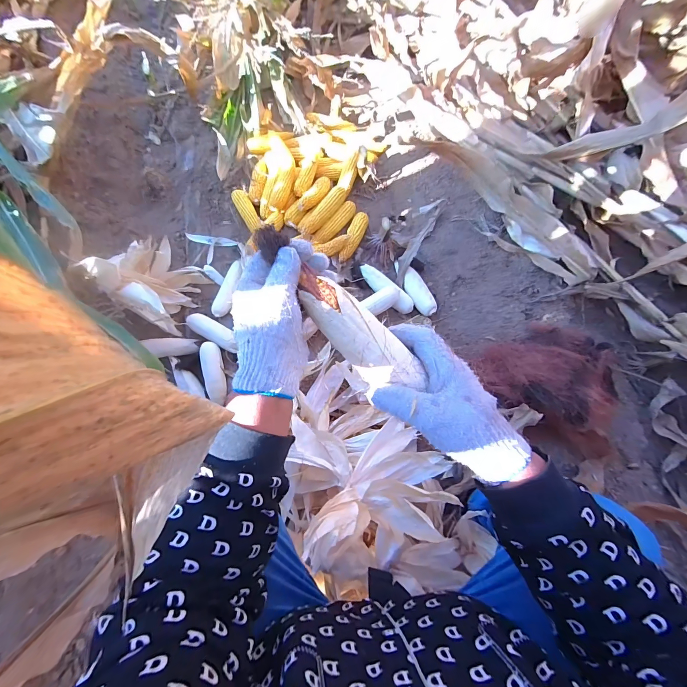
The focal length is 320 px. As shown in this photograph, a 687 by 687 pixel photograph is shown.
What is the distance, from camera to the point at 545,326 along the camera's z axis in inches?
33.12

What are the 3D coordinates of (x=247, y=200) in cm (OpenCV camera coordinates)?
(-31.2, -46.2, 102.3)

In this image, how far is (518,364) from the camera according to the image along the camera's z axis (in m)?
0.777

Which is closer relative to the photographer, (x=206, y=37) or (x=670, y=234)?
(x=670, y=234)

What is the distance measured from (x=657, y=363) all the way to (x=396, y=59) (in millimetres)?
1340

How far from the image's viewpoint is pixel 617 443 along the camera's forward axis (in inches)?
30.14

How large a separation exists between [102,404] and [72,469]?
22 millimetres

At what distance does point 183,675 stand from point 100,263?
0.804m

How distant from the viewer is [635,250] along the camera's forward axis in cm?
88.1

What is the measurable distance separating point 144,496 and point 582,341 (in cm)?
94.3

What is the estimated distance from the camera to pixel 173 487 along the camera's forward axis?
0.204 m

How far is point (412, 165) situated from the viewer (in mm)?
1109

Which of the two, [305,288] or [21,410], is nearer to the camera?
[21,410]

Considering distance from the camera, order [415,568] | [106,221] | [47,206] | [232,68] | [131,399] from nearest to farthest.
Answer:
[131,399] → [415,568] → [47,206] → [106,221] → [232,68]

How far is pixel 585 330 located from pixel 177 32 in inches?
78.31

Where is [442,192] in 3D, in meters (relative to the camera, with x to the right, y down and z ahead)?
(0.326, -0.500, 1.042)

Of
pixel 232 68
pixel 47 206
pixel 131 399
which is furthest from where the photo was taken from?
pixel 232 68

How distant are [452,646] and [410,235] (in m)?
0.989

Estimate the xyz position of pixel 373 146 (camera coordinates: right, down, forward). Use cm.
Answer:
(11.1, -72.6, 116.5)

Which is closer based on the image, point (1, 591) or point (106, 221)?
point (1, 591)

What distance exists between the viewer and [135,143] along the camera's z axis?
116.7 centimetres

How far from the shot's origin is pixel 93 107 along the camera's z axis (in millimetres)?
1200

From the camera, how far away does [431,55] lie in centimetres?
115.4
